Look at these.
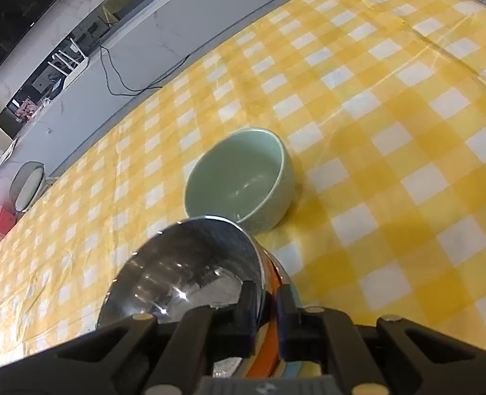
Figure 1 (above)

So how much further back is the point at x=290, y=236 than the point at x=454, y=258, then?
3.2 inches
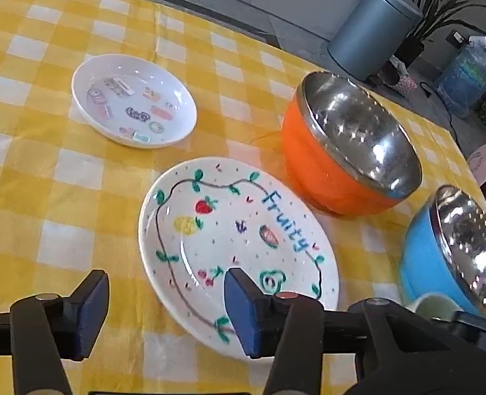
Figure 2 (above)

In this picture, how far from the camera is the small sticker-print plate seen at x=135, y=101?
11.7 inches
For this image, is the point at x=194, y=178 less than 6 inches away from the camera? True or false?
False
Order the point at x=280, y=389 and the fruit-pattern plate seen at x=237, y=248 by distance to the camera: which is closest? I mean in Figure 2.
The point at x=280, y=389
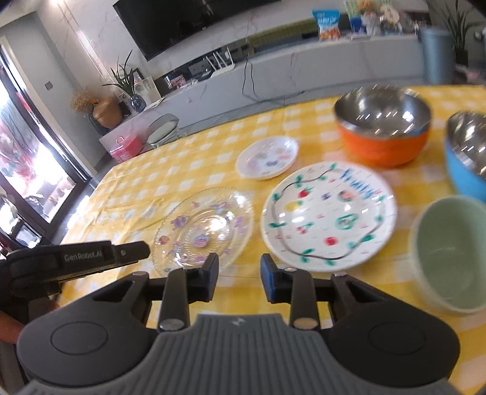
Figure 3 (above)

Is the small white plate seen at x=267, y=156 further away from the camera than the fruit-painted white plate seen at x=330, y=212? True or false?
True
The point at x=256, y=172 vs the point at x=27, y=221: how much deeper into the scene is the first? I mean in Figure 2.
3.8 inches
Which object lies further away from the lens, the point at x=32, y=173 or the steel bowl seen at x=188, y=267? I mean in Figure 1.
The point at x=32, y=173
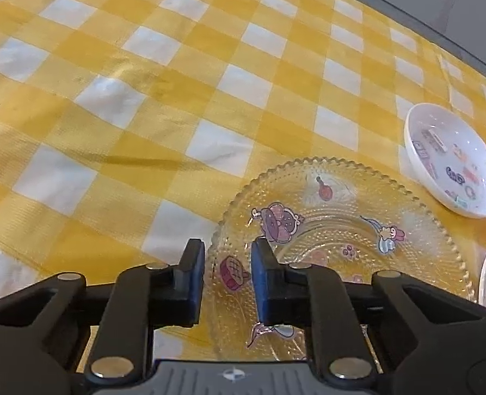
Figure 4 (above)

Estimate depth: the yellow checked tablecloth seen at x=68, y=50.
7.8 inches
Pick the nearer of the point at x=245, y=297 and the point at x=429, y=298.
The point at x=429, y=298
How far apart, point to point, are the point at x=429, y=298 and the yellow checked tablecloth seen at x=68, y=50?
8.2 inches
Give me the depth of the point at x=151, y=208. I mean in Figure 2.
9.3 inches
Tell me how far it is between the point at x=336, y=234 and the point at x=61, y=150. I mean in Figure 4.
5.2 inches
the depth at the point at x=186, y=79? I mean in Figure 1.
21.5 inches
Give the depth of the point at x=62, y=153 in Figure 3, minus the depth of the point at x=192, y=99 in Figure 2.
63.7 inches
